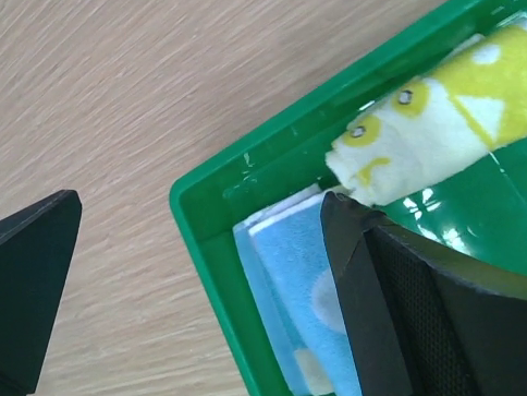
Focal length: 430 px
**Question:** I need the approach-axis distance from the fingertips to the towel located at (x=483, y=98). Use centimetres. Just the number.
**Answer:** 8.2

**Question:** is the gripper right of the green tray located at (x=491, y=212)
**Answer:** no

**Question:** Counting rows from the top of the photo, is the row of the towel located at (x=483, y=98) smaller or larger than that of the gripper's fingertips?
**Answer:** smaller

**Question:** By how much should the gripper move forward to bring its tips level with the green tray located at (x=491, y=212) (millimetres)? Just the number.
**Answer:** 61

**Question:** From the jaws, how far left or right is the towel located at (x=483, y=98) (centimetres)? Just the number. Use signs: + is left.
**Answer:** -14.9

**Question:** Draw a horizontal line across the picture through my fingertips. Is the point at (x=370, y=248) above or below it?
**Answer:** below

